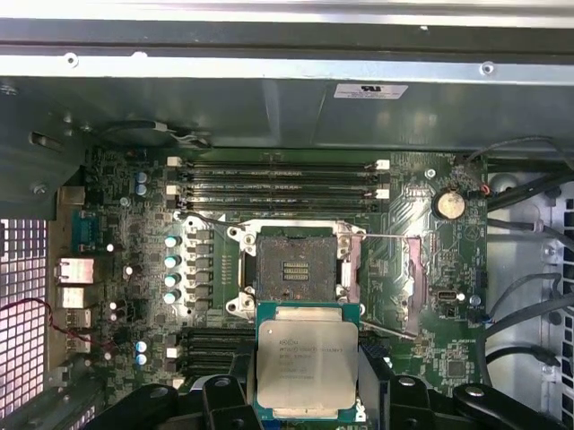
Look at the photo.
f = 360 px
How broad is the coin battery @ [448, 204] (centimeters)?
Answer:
2.4 centimeters
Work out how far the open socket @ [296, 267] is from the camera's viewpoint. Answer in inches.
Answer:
10.4 inches
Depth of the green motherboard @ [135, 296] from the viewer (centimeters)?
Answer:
26.7 centimeters
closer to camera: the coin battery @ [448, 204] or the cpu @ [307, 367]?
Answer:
the cpu
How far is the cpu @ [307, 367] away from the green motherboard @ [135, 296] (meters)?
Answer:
0.168 meters
